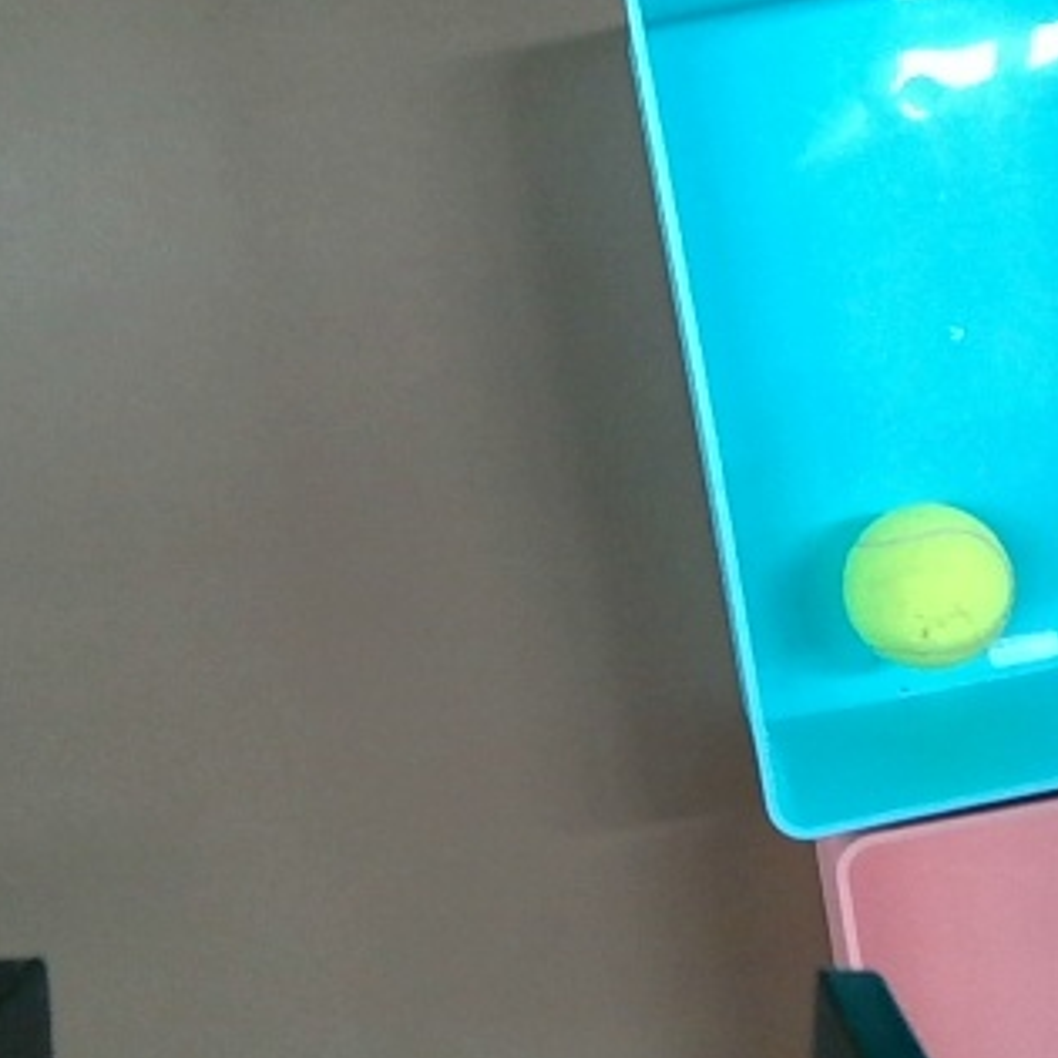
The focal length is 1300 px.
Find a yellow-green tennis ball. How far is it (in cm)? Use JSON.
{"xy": [932, 586], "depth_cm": 49.5}
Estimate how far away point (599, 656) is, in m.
0.563
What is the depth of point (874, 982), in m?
0.140
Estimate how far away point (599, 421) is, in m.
0.549
